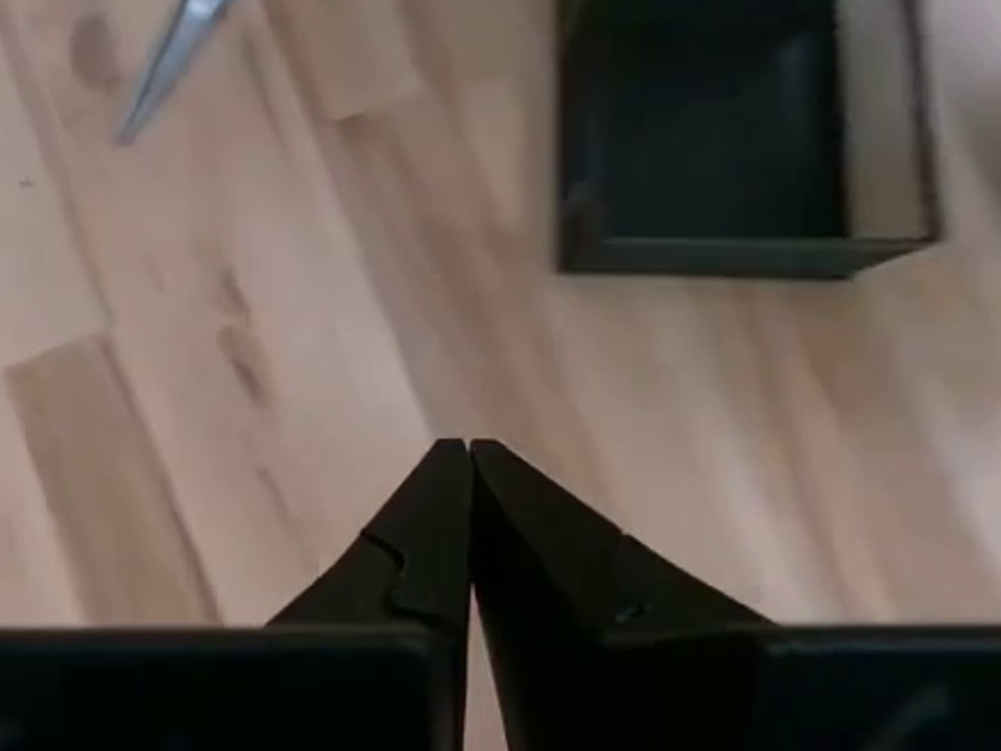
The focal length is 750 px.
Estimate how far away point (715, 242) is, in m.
0.216
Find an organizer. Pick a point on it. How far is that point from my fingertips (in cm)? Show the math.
Where the fingertips would meet: at (479, 469), depth ≈ 10.9 cm
Organizer: at (733, 120), depth ≈ 26.8 cm
Ahead = object depth − fingertip depth = 26.8 − 10.9 = 15.9 cm
Right of the fingertips ≈ 10.7 cm
Down from the fingertips ≈ -9.8 cm
Total distance = √(ahead² + right² + down²) = √(15.9² + 10.7² + (-9.8)²) = 21.5 cm
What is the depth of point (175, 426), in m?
0.253
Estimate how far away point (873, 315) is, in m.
0.260
